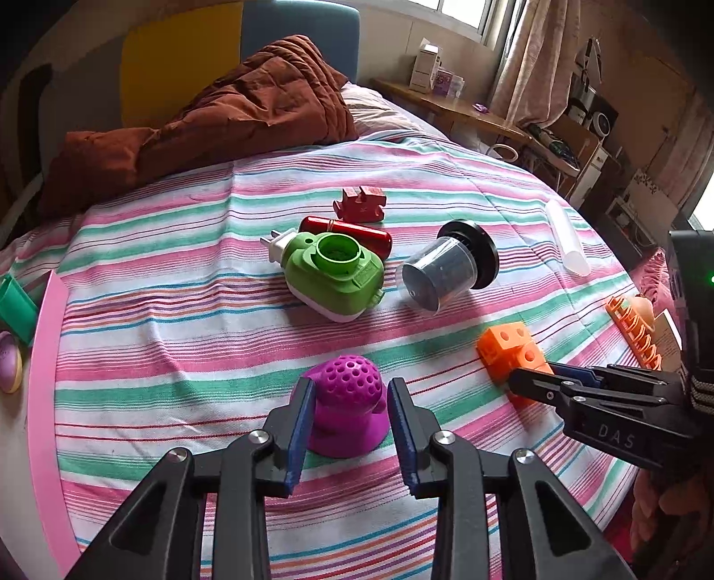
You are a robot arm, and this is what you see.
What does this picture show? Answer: Two black grippers, one at the bottom and one at the right, are near colourful plastic objects, including a purple one with a dimpled top, a green one and some orange ones.
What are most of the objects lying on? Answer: A bed with a striped sheet
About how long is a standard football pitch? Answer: About 105 metres
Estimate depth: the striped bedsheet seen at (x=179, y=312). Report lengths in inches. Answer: approximately 6.3 inches
